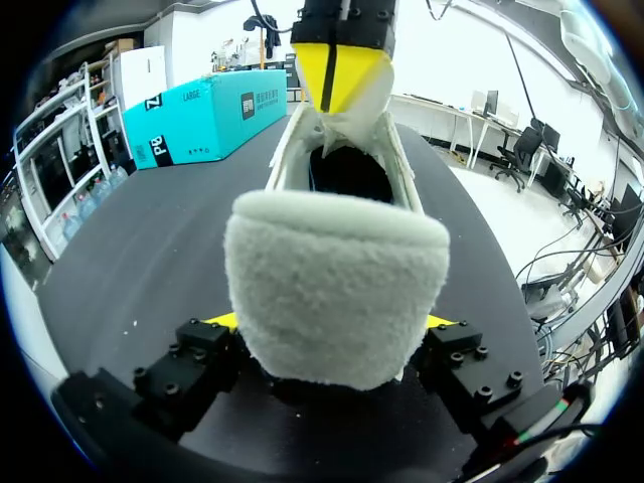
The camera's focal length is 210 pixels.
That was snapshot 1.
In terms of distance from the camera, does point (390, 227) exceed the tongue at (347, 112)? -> no
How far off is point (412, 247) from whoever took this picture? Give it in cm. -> The depth is 4.6 centimeters.
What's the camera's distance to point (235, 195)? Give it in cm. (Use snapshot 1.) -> That's 24.1 centimeters.
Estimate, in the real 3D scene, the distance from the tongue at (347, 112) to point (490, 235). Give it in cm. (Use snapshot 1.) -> Roughly 22.6 centimeters in a straight line.
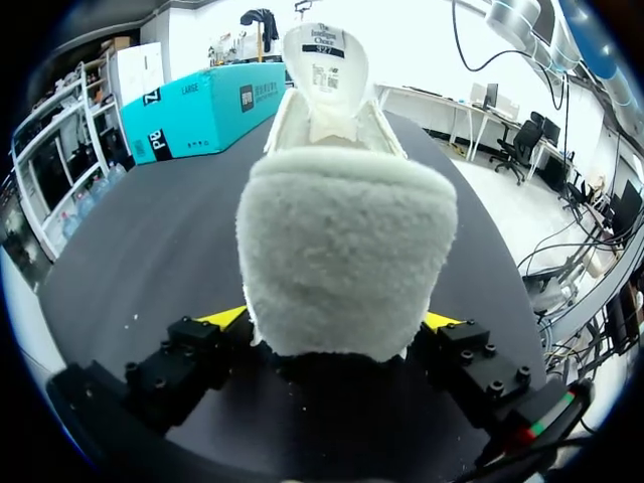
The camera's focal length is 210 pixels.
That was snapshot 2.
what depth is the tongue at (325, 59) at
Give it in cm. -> That's 10.2 centimeters.
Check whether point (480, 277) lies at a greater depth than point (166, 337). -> yes
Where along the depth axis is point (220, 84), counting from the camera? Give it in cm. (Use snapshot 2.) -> About 25.1 centimeters from the camera.
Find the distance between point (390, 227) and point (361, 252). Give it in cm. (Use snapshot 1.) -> Roughly 0.9 centimeters in a straight line.
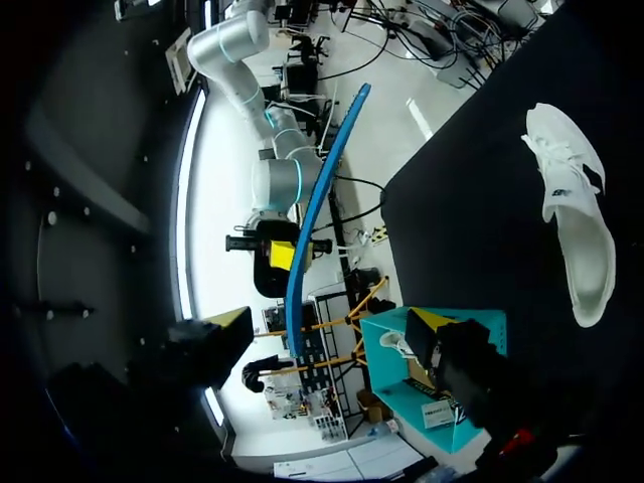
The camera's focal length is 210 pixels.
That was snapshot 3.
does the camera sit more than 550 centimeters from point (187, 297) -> no
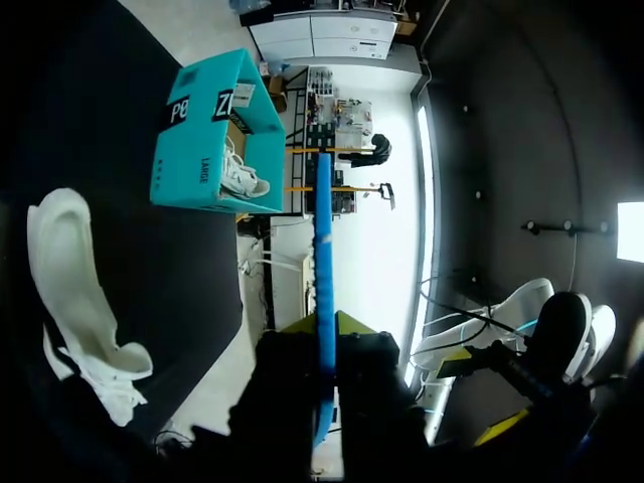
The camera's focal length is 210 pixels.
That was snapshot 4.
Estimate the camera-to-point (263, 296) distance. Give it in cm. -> Depth: 315.1 centimeters.
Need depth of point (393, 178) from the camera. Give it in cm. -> About 312.9 centimeters from the camera.
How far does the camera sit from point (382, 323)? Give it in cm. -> Close to 325.7 centimeters.
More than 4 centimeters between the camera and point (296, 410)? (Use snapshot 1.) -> yes
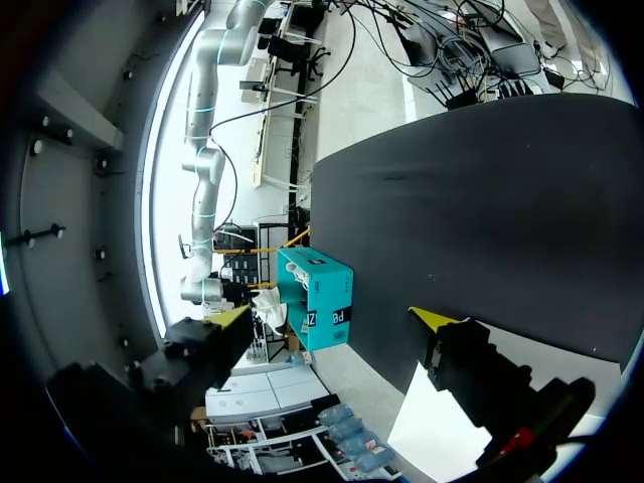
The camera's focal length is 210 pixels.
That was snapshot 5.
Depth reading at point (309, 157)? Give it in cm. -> Somewhere near 301.6 centimeters.
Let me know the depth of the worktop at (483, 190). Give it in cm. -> About 29.0 centimeters from the camera.
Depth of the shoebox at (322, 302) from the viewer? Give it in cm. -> Close to 63.4 centimeters.
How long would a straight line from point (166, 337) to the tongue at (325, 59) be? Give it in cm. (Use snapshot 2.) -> Approximately 21.9 centimeters.
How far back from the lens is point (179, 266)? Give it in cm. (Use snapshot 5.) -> The depth is 280.5 centimeters.
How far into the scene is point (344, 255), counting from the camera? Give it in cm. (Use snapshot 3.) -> Maybe 330.5 centimeters.
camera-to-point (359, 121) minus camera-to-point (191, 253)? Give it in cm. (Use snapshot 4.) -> Around 270.4 centimeters deeper.
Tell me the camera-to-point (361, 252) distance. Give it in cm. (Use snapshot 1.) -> It's about 4.6 centimeters away.
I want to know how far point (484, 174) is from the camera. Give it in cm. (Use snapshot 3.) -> 30.6 centimeters or so.
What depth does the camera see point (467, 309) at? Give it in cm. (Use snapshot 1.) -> Estimated at 13.4 centimeters.
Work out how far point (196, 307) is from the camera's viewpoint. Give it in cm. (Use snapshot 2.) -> Maybe 12.7 centimeters.
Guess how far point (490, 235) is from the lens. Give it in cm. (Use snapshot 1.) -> Depth: 20.1 centimeters.
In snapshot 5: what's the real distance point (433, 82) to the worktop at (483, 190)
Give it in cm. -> Somewhere around 94.9 centimeters.
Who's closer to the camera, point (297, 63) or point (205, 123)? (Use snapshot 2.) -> That would be point (297, 63).
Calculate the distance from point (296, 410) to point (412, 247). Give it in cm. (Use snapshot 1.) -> The distance is about 10.7 centimeters.
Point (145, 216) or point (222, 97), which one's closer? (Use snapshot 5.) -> Point (145, 216) sits closer.
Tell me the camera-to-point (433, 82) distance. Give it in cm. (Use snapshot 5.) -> I'd say 80.0 centimeters.
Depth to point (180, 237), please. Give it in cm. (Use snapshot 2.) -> Roughly 17.6 centimeters from the viewpoint.
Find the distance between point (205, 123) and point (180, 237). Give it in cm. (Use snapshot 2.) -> Looks like 22.4 centimeters.
